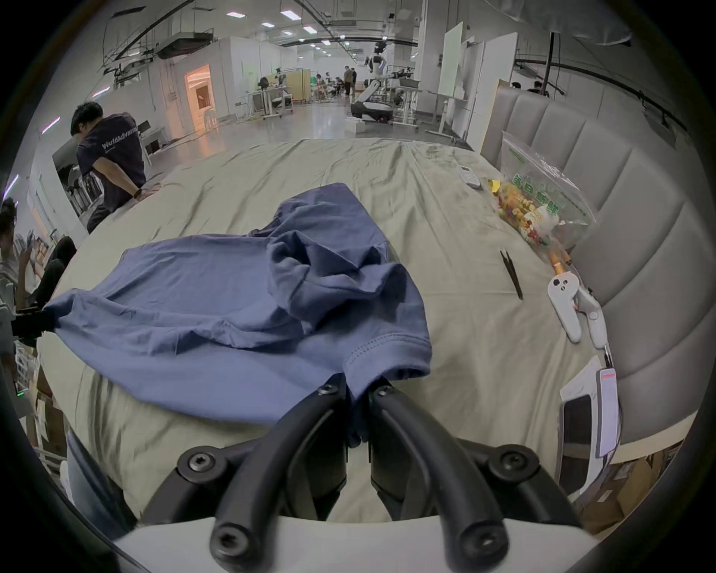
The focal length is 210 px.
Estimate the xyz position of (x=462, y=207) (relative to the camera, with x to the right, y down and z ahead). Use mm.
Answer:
(235, -178, 418)

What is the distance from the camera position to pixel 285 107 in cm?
413.1

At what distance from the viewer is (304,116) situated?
3.445m

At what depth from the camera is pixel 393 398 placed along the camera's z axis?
0.259 feet

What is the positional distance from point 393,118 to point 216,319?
4240 millimetres

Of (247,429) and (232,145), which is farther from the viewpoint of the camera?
(232,145)

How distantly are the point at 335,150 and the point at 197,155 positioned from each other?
3935 millimetres

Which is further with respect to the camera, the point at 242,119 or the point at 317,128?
the point at 242,119

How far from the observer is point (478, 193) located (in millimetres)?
468

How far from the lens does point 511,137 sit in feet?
0.897

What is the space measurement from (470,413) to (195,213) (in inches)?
25.56

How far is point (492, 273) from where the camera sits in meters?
0.309

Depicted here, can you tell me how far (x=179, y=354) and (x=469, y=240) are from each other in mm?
486

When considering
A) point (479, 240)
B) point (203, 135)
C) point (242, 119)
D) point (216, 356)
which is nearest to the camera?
point (216, 356)

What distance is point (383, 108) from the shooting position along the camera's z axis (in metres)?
2.680

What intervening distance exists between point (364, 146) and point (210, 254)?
2.064ft

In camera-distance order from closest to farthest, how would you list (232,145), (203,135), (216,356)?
(216,356)
(232,145)
(203,135)

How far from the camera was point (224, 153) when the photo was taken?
69.1 centimetres

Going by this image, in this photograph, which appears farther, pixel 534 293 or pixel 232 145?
pixel 232 145

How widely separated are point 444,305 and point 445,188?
348 mm

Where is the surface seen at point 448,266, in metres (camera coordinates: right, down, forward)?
(0.141, -0.032, 0.313)

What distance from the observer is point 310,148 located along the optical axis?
635 millimetres

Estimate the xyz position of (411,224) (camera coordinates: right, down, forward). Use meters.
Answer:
(0.097, -0.113, 0.370)
